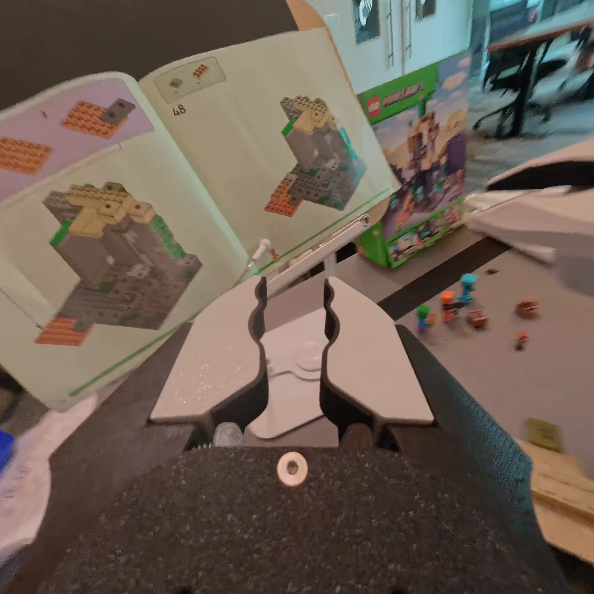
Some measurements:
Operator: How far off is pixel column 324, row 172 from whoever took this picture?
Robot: About 244 mm from the camera.
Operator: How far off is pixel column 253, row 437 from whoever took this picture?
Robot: About 303 mm from the camera.
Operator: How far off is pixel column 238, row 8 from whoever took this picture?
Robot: About 213 mm from the camera.
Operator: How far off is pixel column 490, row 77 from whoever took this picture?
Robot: About 2567 mm from the camera.
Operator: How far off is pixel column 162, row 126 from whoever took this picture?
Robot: About 191 mm from the camera.
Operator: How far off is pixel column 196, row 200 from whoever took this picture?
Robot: About 199 mm from the camera.
